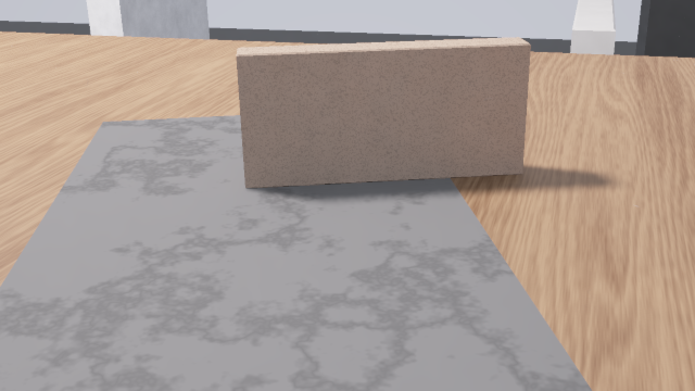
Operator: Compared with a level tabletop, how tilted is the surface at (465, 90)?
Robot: 90°
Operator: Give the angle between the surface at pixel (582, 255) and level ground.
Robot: 0°
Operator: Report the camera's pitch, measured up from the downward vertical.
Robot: 69°
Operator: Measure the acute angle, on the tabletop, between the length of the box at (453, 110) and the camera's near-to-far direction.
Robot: 85°
